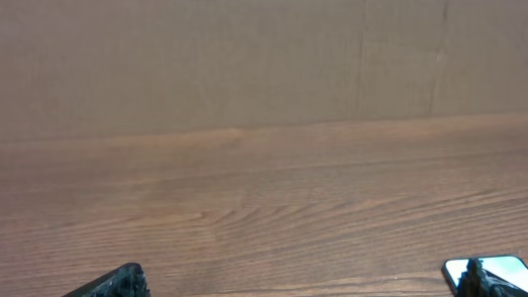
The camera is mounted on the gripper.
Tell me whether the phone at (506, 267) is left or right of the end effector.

The phone at (506, 267)? right.

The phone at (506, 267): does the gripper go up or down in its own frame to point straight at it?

Move the gripper down.

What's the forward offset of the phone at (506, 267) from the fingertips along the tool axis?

Approximately 157 mm.

